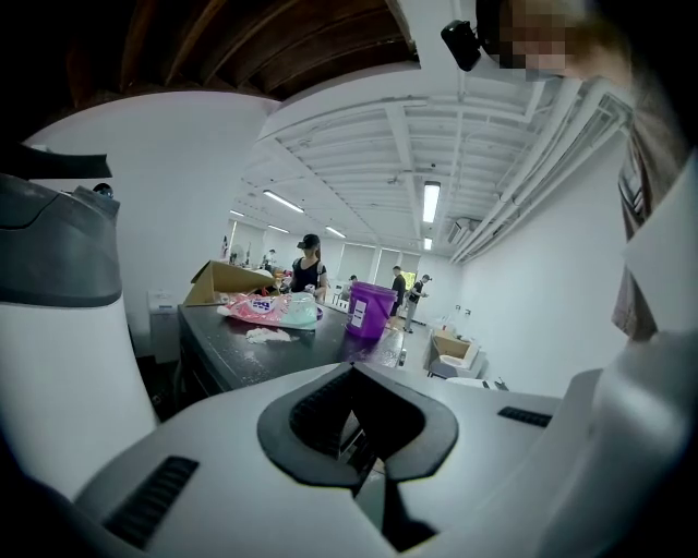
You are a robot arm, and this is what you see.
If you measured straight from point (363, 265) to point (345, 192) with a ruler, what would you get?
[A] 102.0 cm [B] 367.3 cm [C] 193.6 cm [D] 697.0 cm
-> C
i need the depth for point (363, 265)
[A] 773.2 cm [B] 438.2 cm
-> B
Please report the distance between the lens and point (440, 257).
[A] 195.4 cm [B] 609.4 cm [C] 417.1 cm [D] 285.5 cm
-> C
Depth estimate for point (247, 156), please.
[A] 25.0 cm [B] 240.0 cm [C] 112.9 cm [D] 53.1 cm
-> C
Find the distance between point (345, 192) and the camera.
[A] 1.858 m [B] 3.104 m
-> B
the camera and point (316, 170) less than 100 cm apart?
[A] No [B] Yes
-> A
